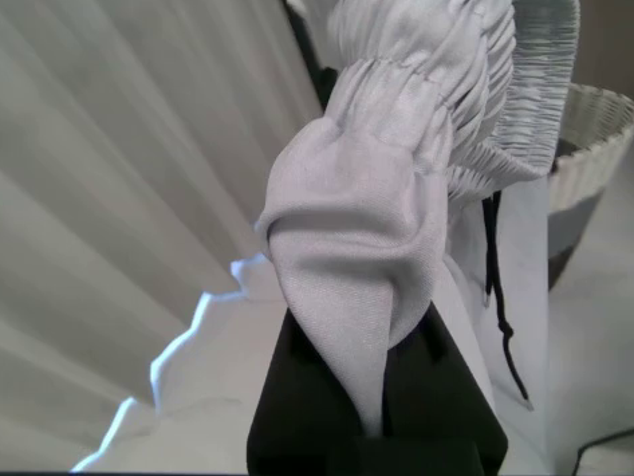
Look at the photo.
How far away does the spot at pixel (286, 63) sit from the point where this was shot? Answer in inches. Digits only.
53.6

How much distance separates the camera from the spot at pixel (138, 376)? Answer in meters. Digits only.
1.266

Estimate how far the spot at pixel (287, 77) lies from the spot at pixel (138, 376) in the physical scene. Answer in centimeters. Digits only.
102.0

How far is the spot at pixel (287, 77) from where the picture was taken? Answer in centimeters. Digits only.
139.0

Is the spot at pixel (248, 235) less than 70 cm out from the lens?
no

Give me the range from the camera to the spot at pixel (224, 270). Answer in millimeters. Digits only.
1392

